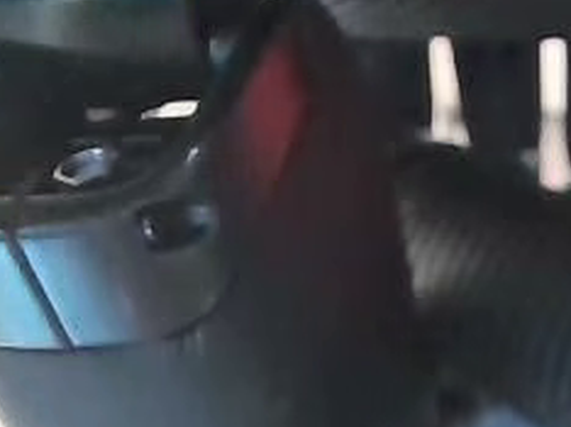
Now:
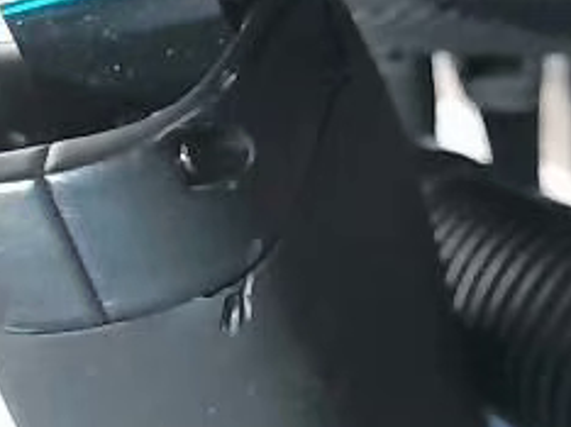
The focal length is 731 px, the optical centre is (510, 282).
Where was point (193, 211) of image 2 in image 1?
moved
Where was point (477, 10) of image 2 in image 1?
on the gripper
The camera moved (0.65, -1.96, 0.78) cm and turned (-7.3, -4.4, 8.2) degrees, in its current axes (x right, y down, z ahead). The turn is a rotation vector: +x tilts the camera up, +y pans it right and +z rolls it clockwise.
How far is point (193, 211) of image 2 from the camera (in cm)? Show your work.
Same point in image 1: it moved, so can't triangulate
Estimated depth: about 5.4 cm
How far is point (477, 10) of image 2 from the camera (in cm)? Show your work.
Same point in image 1: it moves with the camera, so can't triangulate
Estimated depth: about 8.1 cm
